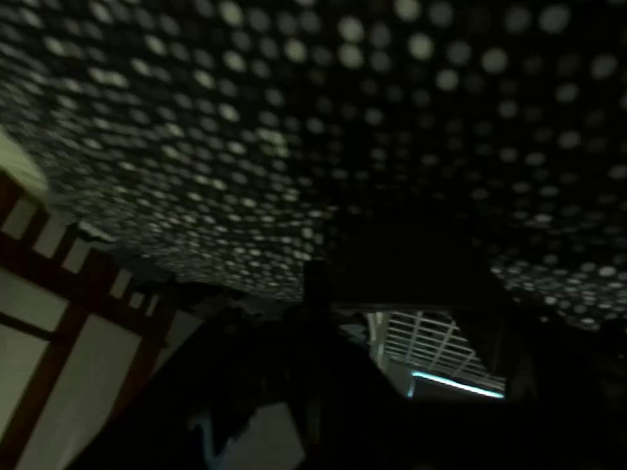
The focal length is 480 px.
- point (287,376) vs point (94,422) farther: point (94,422)
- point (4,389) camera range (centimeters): 113.4
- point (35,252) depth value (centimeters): 111.1
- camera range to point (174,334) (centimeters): 160.8
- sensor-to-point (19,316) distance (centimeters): 113.8
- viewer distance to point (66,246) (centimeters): 118.7
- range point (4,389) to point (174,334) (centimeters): 54.7
